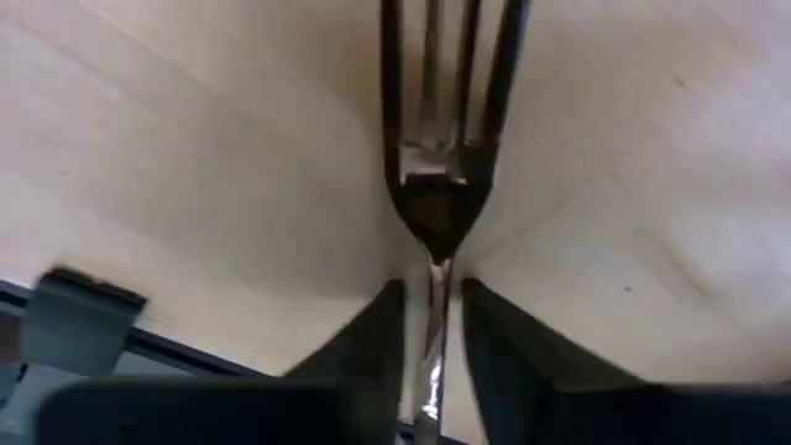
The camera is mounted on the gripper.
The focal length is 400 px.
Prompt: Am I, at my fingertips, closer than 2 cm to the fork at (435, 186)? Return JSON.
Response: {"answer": false}

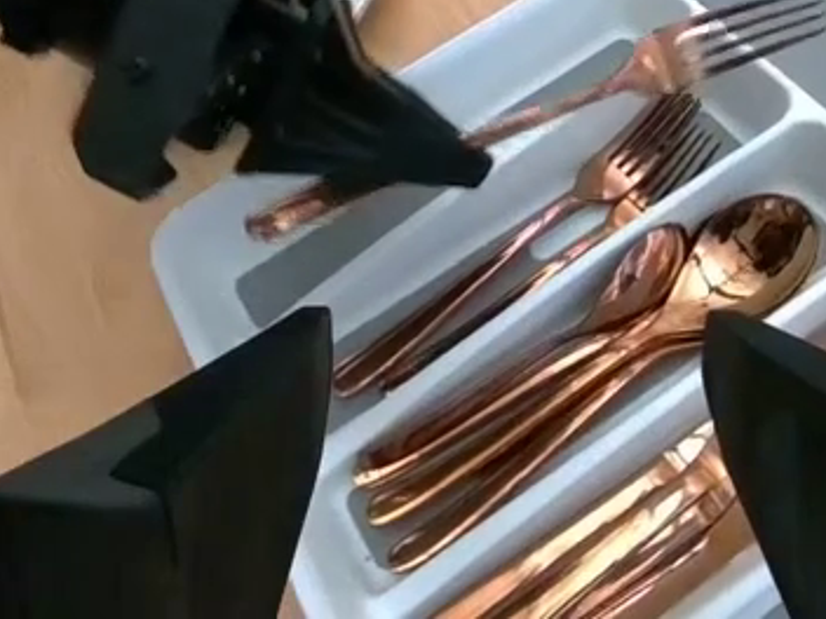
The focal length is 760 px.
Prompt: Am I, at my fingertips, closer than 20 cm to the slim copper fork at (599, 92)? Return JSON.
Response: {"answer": false}

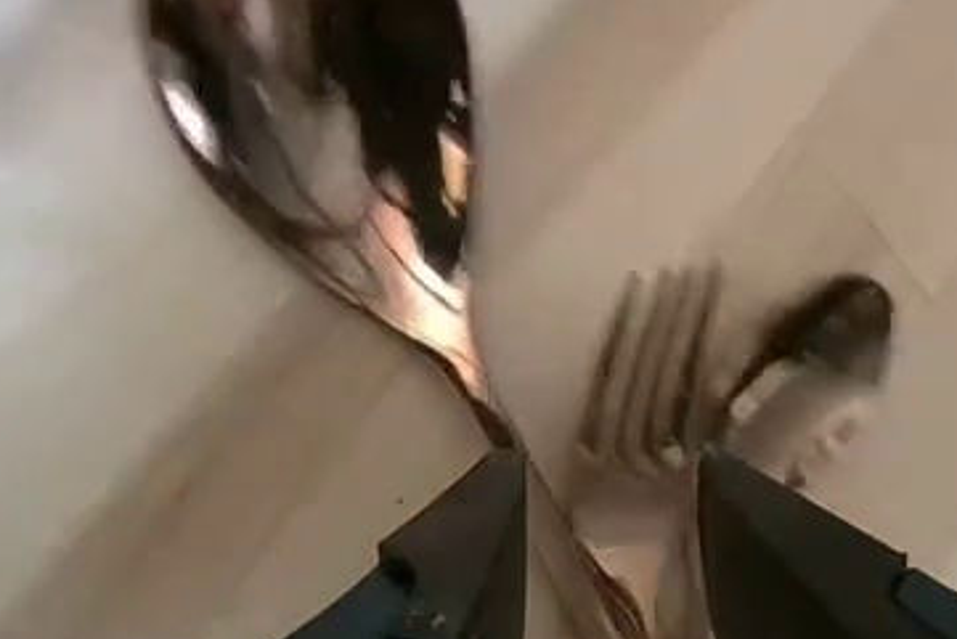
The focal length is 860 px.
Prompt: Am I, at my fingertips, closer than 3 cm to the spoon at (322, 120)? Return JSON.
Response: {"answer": false}

